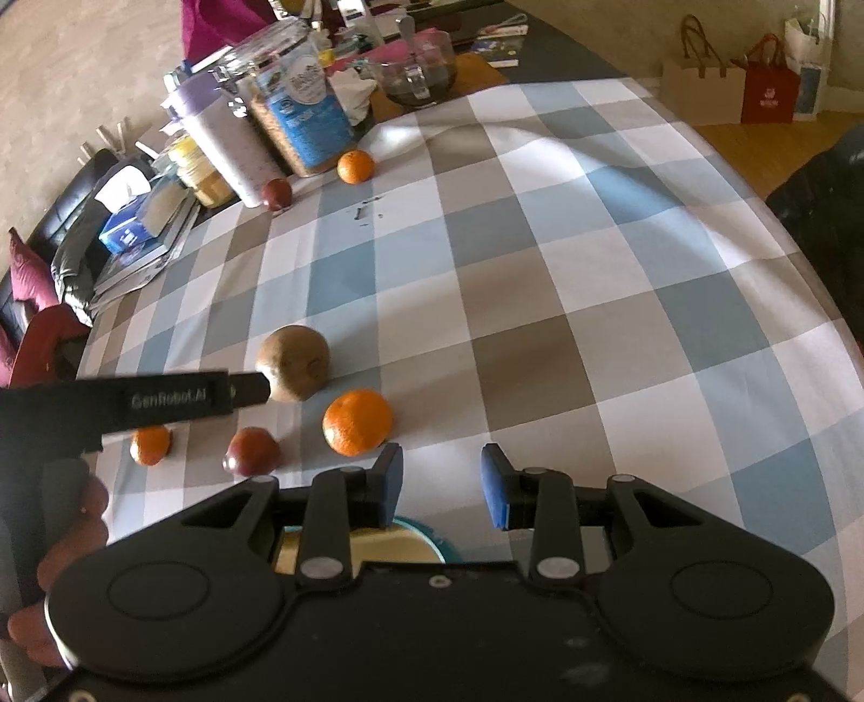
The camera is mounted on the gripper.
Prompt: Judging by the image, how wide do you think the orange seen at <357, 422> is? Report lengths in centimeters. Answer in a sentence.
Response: For the orange seen at <357, 422>, the width is 4.3 centimeters.

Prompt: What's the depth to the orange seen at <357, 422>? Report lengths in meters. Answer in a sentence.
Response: Relative to the camera, the orange seen at <357, 422> sits at a depth of 0.218 meters.

